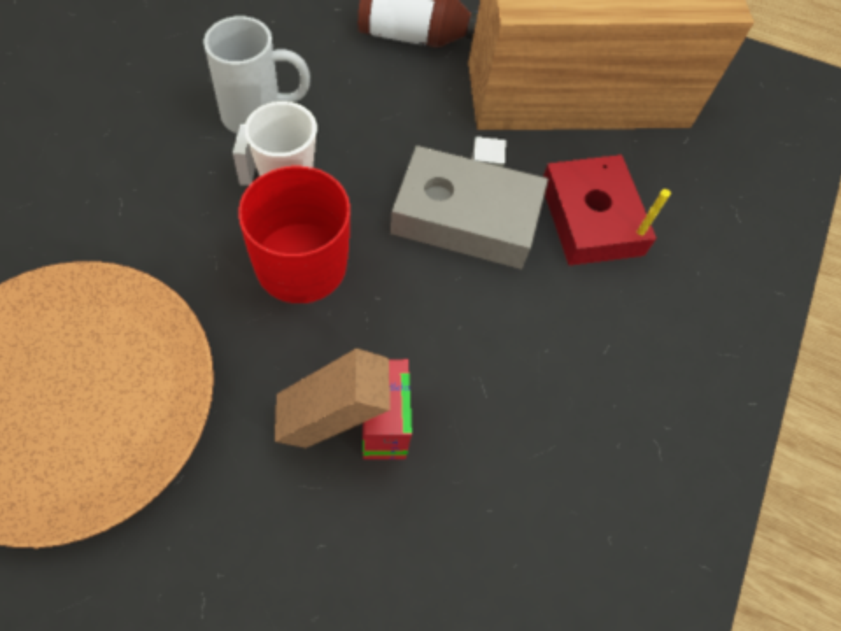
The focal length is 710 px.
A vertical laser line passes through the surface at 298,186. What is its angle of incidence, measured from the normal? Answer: roughly 89 deg
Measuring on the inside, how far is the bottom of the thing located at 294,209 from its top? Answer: roughly 8.6 cm
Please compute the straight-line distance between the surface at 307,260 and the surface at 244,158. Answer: roughly 16.6 cm
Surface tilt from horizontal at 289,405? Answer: roughly 54 deg
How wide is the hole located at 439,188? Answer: roughly 3.0 cm
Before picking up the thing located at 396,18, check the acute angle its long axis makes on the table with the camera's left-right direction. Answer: roughly 13 deg
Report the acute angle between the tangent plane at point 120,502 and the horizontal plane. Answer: roughly 30 deg
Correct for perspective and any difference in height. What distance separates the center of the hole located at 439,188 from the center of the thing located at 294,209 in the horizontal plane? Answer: roughly 15.3 cm
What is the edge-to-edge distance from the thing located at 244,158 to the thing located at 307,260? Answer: roughly 6.4 cm
